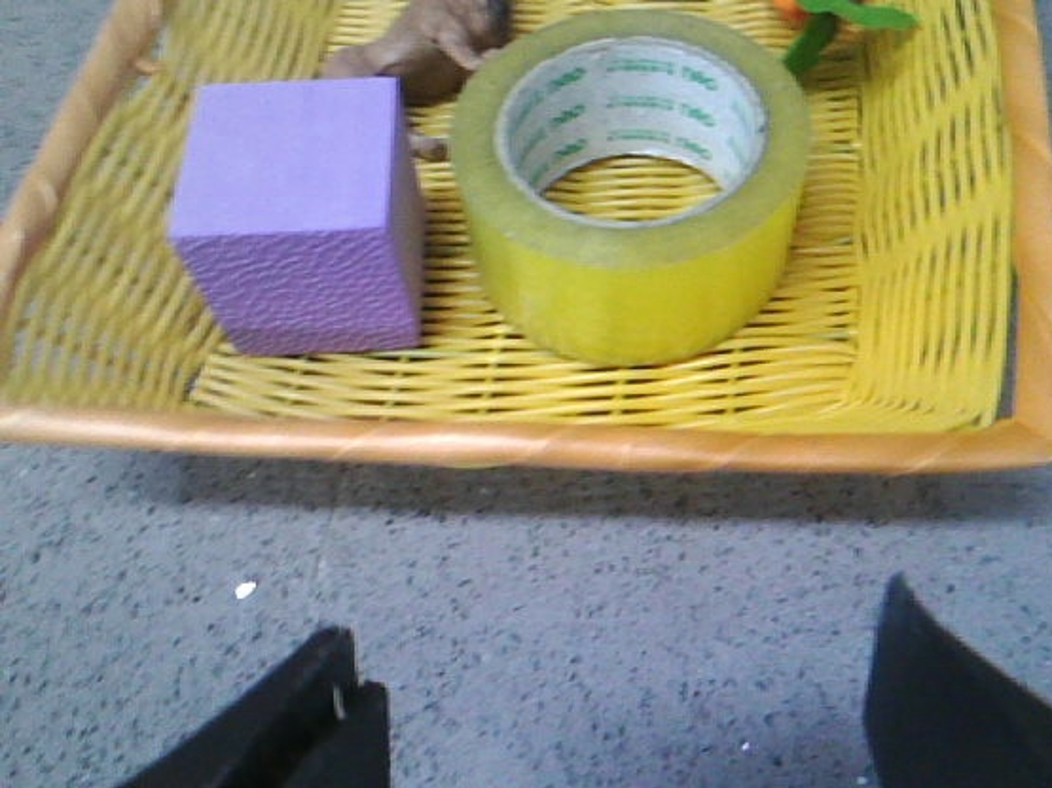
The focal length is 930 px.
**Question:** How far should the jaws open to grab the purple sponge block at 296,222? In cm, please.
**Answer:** 7.8 centimetres

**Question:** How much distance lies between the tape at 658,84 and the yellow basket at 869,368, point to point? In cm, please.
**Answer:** 12.1 centimetres

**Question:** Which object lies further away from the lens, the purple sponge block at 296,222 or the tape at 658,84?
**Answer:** the tape

